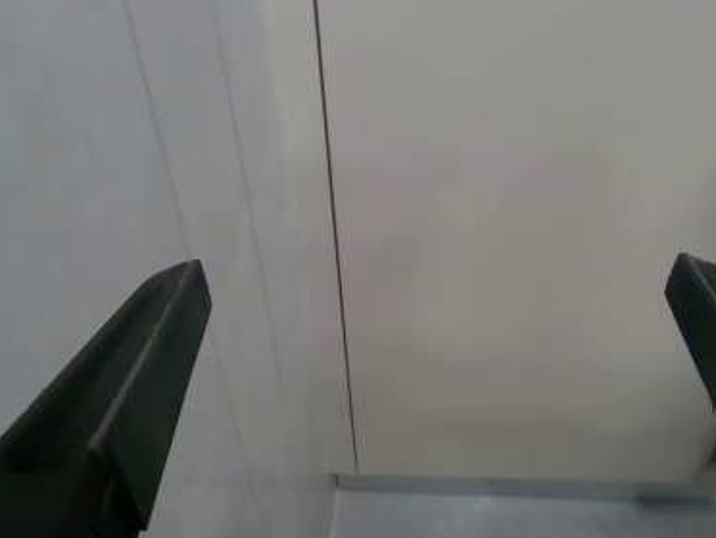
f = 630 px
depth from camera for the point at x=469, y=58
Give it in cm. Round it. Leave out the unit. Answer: 42
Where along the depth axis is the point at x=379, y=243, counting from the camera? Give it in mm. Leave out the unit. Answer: 505
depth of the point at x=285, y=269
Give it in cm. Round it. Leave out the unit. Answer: 46
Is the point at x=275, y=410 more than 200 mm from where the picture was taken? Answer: Yes
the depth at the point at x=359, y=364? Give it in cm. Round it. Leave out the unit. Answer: 58
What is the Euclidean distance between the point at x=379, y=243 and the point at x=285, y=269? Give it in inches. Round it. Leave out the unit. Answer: 3
